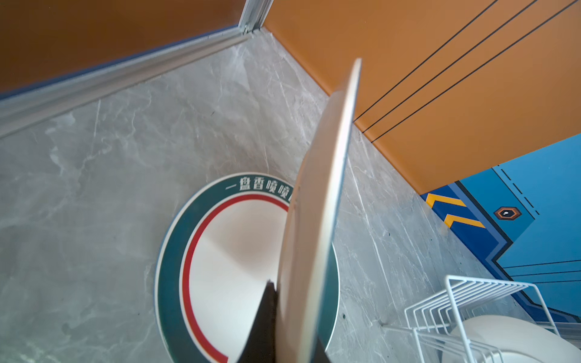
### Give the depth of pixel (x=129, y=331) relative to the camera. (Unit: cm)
Pixel (x=129, y=331) sits about 16.6 centimetres away.

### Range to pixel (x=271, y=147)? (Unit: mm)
Its depth is about 329 millimetres.

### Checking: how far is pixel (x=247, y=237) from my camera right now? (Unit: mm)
Pixel (x=247, y=237) sits about 230 millimetres away.

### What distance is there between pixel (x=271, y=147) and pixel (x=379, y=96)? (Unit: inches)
They're about 12.6 inches apart.

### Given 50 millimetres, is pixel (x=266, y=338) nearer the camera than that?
no

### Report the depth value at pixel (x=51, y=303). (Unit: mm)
Somewhere near 151 millimetres.

